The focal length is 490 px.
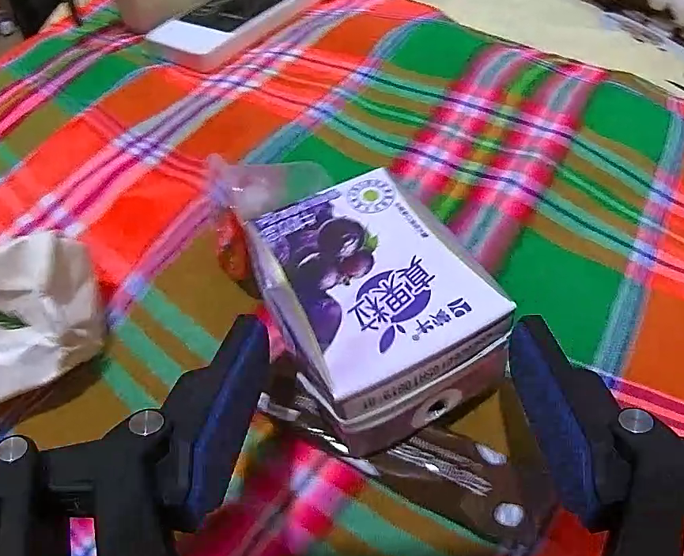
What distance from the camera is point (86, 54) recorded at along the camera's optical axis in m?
0.31

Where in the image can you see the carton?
[387,304]

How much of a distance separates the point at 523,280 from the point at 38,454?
0.518ft

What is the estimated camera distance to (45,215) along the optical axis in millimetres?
214

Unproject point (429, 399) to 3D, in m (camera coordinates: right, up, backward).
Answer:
(0.023, -0.033, -0.128)

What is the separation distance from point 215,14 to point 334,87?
0.13 metres

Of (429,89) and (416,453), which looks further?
(429,89)

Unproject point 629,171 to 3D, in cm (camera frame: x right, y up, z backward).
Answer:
(12.8, 4.4, -18.7)

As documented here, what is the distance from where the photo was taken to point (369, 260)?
0.14 meters

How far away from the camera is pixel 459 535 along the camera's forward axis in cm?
12.5

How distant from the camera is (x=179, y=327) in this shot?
0.576 feet

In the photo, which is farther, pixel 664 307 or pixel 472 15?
pixel 472 15

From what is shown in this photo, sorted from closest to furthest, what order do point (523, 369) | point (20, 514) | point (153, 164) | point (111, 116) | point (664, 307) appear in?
point (20, 514), point (523, 369), point (664, 307), point (153, 164), point (111, 116)

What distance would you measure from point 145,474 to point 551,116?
214 millimetres

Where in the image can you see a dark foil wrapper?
[443,463]

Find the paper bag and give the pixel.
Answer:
(0, 313)

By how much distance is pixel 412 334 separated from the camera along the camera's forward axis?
0.388 ft

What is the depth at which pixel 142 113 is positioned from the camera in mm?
252

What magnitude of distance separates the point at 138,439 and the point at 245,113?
0.650ft

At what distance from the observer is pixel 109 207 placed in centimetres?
21.2
